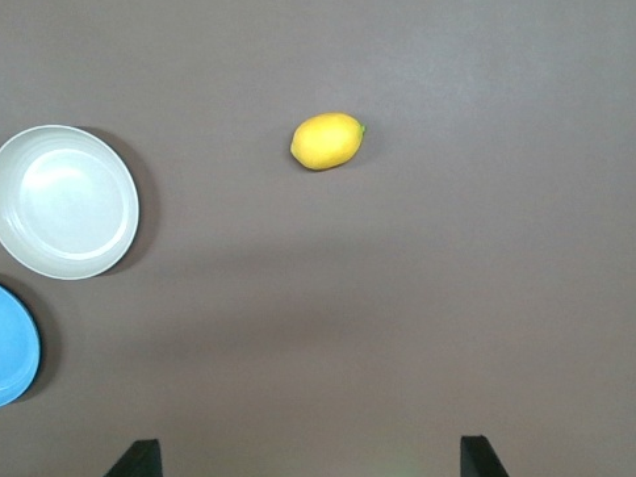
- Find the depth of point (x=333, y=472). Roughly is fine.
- 29 inches
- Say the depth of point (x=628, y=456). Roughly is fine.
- 27 inches
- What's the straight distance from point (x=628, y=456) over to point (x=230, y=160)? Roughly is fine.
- 27 inches
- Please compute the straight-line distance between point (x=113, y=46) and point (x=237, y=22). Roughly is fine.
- 6 inches
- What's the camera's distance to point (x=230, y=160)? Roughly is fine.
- 26 inches
